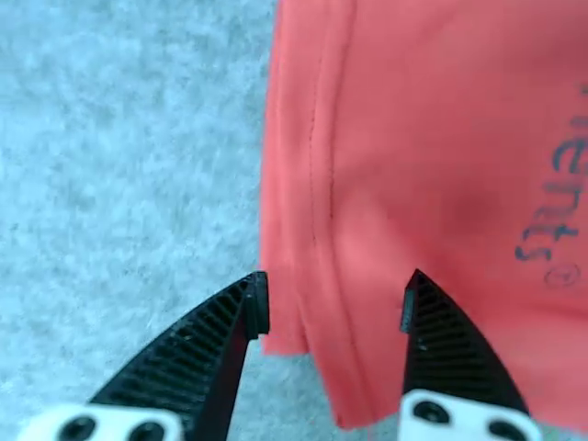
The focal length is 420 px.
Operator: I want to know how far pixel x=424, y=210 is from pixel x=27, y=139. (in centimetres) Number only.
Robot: 12.9
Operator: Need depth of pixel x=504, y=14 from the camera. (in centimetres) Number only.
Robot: 10.4
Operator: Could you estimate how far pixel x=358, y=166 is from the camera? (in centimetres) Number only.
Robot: 12.5
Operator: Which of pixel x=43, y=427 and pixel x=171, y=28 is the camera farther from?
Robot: pixel x=171, y=28
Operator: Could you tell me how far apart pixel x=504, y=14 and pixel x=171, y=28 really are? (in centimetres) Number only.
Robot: 8.7
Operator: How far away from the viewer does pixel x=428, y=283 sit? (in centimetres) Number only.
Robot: 12.0
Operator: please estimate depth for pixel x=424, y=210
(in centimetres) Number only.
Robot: 13.0
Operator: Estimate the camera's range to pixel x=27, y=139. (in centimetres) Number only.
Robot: 13.5
